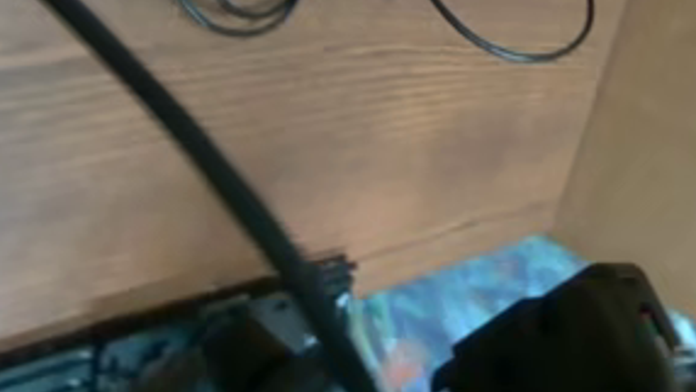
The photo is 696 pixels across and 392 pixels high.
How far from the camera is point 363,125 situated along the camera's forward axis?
67.7cm

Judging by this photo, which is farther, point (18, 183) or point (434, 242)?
point (434, 242)

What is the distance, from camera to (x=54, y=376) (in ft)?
1.805

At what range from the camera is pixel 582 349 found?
15.6 centimetres

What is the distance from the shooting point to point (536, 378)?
6.61 inches

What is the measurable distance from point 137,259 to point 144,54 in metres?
0.152

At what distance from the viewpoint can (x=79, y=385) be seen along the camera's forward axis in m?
0.568

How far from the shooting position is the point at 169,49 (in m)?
0.512

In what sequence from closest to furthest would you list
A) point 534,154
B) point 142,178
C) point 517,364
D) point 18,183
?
point 517,364 < point 18,183 < point 142,178 < point 534,154

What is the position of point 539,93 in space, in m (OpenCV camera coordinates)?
(0.214, -0.114, 0.860)

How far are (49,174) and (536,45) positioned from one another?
509mm

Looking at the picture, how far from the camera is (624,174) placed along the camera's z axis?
3.148ft

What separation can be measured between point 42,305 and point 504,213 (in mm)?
543

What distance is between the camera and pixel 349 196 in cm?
70.8

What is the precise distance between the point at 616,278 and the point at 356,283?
2.027 ft

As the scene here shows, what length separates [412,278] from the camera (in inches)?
33.29

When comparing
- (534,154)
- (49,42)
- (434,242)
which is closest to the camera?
(49,42)

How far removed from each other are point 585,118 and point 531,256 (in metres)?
0.198

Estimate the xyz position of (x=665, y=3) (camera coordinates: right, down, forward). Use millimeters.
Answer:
(377, -227, 884)

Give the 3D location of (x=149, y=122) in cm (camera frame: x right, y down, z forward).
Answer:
(-12.6, -4.8, 52.9)

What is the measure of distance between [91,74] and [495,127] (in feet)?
1.517

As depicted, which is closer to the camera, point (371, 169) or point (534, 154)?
point (371, 169)

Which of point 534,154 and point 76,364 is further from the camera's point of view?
point 534,154
